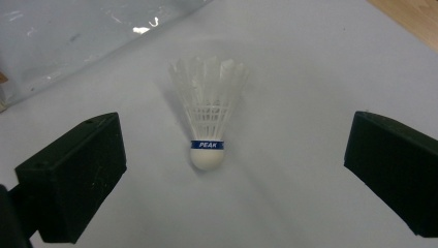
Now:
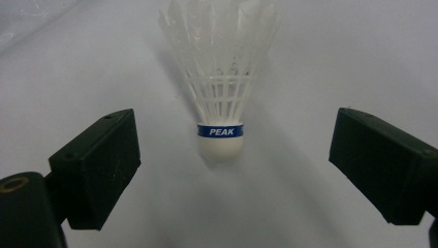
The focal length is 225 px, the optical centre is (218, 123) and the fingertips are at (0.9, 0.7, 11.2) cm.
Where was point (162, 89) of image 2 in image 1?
[165, 117]
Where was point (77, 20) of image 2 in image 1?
[107, 66]
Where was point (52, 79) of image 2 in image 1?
[81, 107]
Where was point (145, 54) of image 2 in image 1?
[154, 92]
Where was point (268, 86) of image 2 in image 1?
[243, 117]
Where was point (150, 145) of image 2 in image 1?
[152, 157]
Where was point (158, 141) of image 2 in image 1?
[159, 154]
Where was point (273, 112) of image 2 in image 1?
[247, 136]
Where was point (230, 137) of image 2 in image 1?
[214, 149]
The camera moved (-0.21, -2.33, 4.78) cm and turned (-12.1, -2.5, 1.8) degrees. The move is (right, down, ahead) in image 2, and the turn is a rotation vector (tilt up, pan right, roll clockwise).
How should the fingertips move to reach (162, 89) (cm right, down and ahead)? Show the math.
In image 1: (165, 117)
Lens distortion: small
Without the rotation = (165, 117) rotated by (12.1, 2.5, -1.8) degrees = (173, 70)
Shift in y = 70 - 89 = -19 px
Pixels from centre = 70 - 123 = -53 px
Depth = (focal length × move down - pixels from centre × move ahead) / shift = (225 × (-2.33) - (-53) × 4.78) / (-19) = (-524.25 - (-253.34)) / (-19) = -270.91 / (-19) = 14.3 cm
Right of the camera = (x - centre x) × depth / focal length = (162 - 218) × 14.3 / 225 = -3.6 cm
Down from the camera = (y - centre y) × depth / focal length = (89 - 123) × 14.3 / 225 = -2.2 cm
From the fingertips = (right, down, depth) - fingertips = (-3.6, -2.2, 14.3) - (0.9, 0.7, 11.2) = (-4.5, -2.9, 3.1) cm
Is that point where the fingertips would close? no
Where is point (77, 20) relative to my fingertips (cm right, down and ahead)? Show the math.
In image 1: (107, 66)
Lens distortion: small
Without the rotation = (107, 66) rotated by (12.1, 2.5, -1.8) degrees = (108, 17)
Shift in x = 108 - 77 = 31 px
Pixels from centre = 108 - 218 = -110 px
Depth = (focal length × move right - pixels from centre × move ahead) / shift = (225 × (-0.21) - (-110) × 4.78) / 31 = (-47.25 - (-525.8)) / 31 = 478.55 / 31 = 15.4 cm
Right of the camera = (x - centre x) × depth / focal length = (77 - 218) × 15.4 / 225 = -9.7 cm
Down from the camera = (y - centre y) × depth / focal length = (20 - 123) × 15.4 / 225 = -7.0 cm
From the fingertips = (right, down, depth) - fingertips = (-9.7, -7.0, 15.4) - (0.9, 0.7, 11.2) = (-10.6, -7.7, 4.2) cm
Is that point where the fingertips would close? no
